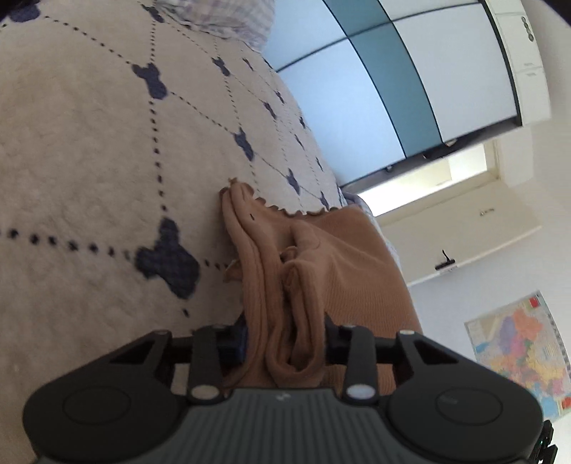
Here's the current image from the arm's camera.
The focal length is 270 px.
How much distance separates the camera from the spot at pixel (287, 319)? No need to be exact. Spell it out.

One hundred thirty-two millimetres

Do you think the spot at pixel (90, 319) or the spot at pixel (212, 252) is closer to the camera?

The spot at pixel (90, 319)

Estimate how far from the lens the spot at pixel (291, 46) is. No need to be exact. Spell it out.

One thousand one hundred sixty-two millimetres

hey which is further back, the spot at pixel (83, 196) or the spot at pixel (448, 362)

The spot at pixel (83, 196)

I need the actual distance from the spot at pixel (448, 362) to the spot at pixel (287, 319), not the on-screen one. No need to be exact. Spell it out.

Eighty-one millimetres

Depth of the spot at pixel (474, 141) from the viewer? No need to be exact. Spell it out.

One thousand three hundred sixty-two millimetres

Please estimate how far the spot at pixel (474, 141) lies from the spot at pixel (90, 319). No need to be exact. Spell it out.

Two thousand forty-five millimetres

